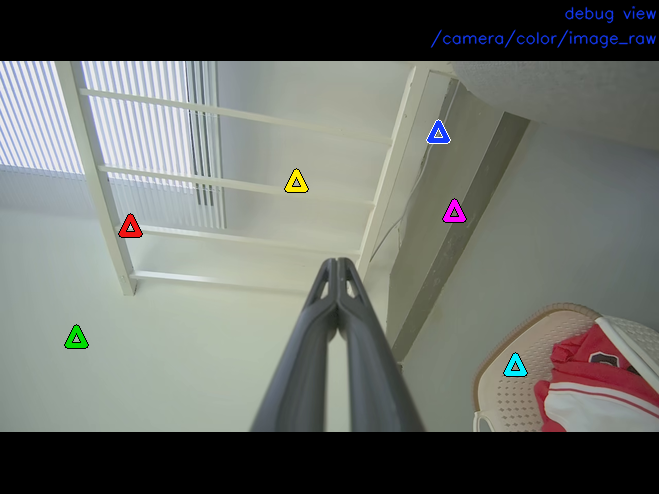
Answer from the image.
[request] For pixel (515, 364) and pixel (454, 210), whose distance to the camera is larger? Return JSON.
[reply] {"answer": "pixel (454, 210)"}
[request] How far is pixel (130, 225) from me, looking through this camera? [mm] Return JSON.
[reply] {"answer_mm": 783}
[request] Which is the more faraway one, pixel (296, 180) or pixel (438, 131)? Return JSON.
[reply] {"answer": "pixel (296, 180)"}
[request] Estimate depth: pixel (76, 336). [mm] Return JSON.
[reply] {"answer_mm": 840}
